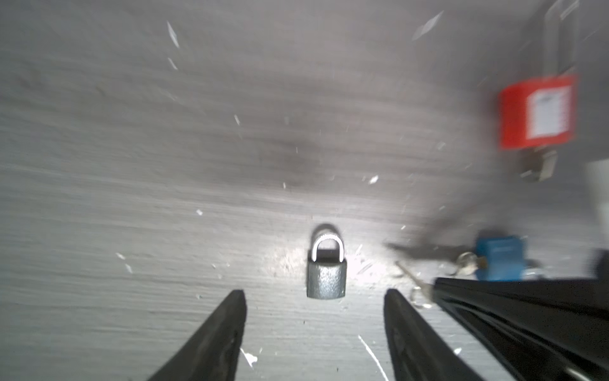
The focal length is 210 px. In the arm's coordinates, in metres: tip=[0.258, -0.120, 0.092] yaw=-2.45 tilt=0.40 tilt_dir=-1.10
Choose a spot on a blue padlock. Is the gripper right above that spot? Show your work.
Blue padlock: at (502, 264)
Going straight down, the gripper lands at: (301, 239)
Error right in the picture ~ 0.167 m
Error up in the picture ~ -0.020 m
Picture right, in the arm's axes = (cos(yaw), sin(yaw)) = (cos(-2.45), sin(-2.45)) = (-0.770, -0.638)
Picture up, in the arm's axes = (-sin(yaw), cos(yaw)) = (0.638, -0.770)
Move = error right * picture right + error up * picture up = 0.167 * (-0.770, -0.638) + (-0.020) * (0.638, -0.770) = (-0.141, -0.091) m
Goal = tip + move = (0.258, -0.120) + (-0.141, -0.091) = (0.117, -0.211) m
Distance to move = sqrt((-0.141)**2 + (-0.091)**2) = 0.168 m
Lined up (within 0.02 m)? 0.168 >= 0.02, so no
